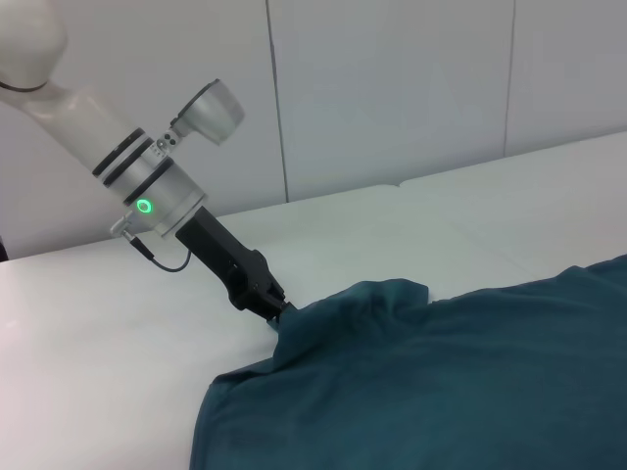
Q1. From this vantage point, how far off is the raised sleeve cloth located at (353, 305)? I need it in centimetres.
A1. 56 cm, roughly.

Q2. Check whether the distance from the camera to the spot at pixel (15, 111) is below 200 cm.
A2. yes

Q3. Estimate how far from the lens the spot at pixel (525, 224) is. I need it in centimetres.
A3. Close to 73 cm.

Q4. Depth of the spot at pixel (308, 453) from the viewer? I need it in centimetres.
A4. Looks like 43 cm.

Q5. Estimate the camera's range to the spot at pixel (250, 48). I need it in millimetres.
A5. Close to 741 mm.

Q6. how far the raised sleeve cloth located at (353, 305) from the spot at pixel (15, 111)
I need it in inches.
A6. Estimated: 18 in.

